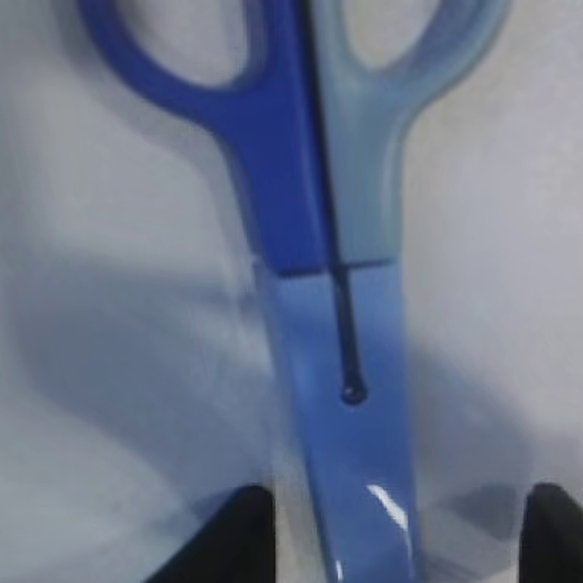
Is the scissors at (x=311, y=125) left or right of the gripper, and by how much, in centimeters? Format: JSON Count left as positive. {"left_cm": 1.2}
